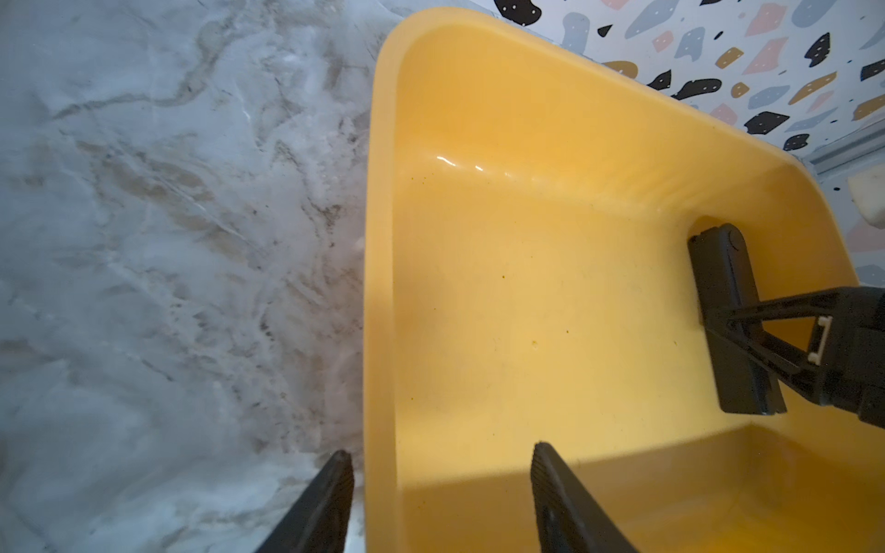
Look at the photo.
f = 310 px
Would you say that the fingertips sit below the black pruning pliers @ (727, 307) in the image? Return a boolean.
True
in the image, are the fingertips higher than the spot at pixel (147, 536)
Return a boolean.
True
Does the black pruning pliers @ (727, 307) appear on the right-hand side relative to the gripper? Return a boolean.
True
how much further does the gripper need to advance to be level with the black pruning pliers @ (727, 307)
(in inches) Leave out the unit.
5.1
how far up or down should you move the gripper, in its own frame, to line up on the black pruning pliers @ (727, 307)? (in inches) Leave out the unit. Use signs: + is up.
-0.9
